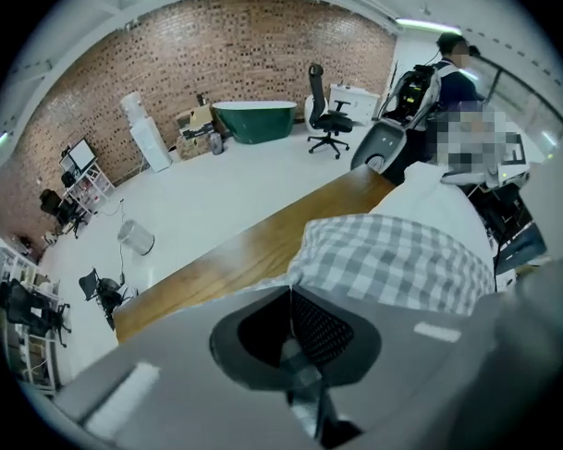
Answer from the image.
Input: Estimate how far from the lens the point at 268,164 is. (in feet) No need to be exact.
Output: 6 ft
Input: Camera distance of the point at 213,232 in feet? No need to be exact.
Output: 4 ft
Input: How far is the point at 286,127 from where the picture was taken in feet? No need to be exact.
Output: 7 ft
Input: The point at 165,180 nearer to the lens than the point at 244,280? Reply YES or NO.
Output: NO
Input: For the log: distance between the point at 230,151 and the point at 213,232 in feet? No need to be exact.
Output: 5 ft
